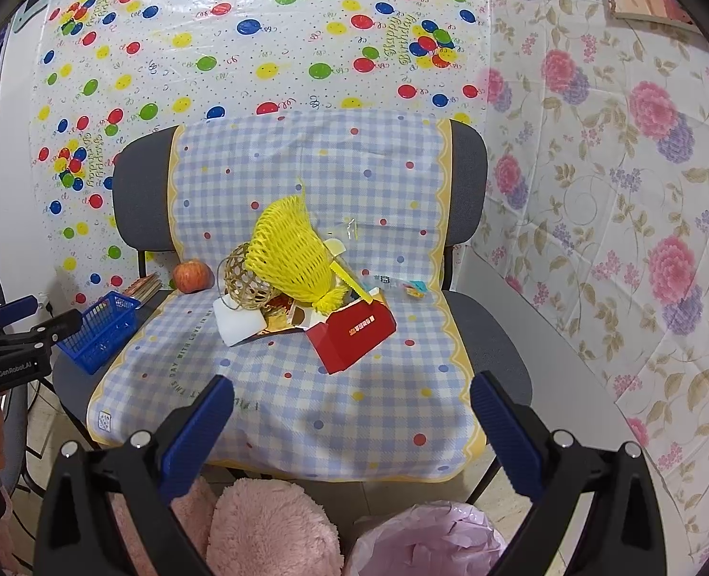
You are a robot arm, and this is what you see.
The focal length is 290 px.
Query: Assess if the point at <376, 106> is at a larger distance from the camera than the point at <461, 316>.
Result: Yep.
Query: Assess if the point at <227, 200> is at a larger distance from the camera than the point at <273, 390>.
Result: Yep.
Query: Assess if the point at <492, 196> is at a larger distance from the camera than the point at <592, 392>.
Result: Yep.
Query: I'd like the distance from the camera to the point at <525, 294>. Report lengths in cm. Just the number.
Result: 65.6
